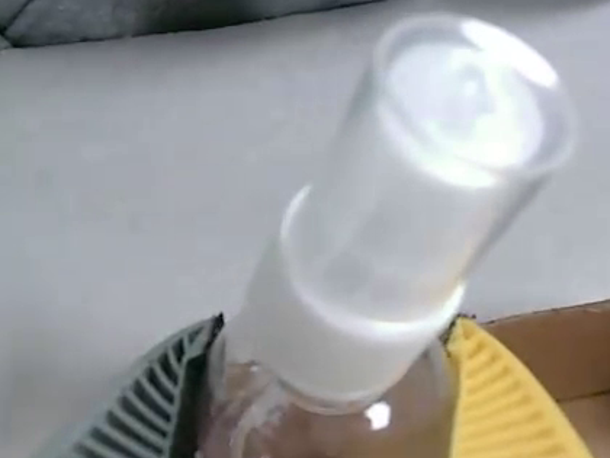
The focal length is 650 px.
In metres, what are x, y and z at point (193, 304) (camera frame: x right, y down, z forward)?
(-0.036, 0.025, 0.214)

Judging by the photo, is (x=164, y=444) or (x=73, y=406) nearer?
(x=164, y=444)

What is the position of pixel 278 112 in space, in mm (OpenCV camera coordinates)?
(-11, -48, 269)

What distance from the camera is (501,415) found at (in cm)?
10.2

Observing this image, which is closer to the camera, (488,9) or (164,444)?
(164,444)

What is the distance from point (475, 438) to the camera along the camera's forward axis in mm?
98

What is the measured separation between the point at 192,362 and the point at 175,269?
113 mm

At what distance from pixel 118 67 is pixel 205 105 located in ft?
0.16

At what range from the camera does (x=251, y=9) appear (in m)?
0.28

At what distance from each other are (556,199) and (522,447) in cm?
16.1

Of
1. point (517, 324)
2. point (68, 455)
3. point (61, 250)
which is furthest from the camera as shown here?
point (61, 250)

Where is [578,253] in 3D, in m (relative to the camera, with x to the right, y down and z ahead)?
(0.092, 0.008, 0.224)

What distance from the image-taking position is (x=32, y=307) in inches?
8.50

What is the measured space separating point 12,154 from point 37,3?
0.192ft

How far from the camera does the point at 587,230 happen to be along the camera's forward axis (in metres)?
0.23

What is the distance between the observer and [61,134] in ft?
0.87

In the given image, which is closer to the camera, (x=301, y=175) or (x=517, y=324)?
(x=517, y=324)

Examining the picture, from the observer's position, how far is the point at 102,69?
0.29 metres

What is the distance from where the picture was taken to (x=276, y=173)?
24.9 centimetres

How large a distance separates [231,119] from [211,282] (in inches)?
3.11

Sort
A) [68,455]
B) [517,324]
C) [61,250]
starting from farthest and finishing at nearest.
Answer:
[61,250] > [517,324] > [68,455]

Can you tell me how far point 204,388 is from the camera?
11.2 centimetres

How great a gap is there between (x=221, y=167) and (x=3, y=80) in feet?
0.37
